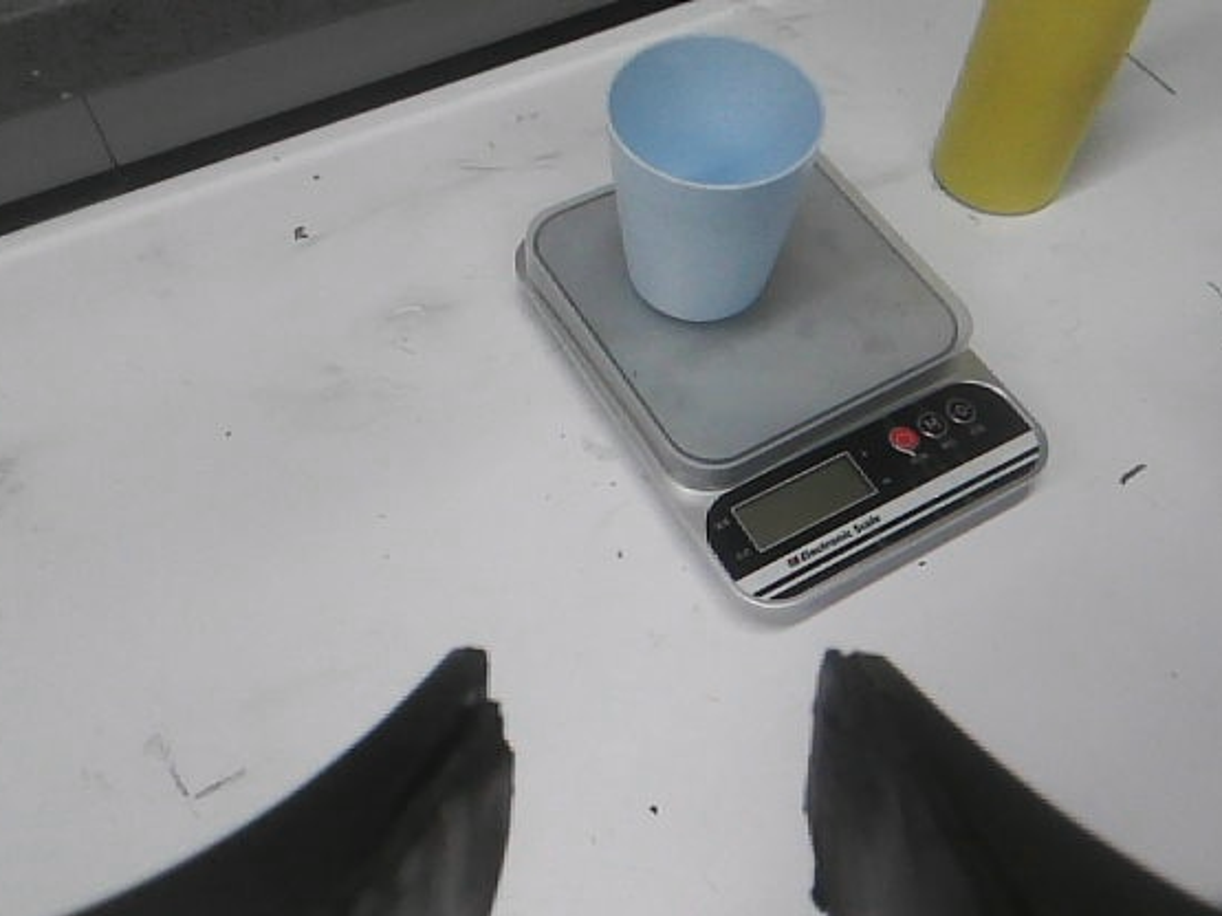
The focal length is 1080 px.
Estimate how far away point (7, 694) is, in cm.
37.0
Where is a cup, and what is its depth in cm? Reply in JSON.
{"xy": [712, 115], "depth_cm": 40.6}
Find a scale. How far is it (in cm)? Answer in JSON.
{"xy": [820, 430], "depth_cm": 41.1}
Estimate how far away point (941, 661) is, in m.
0.40
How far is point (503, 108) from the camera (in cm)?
53.9
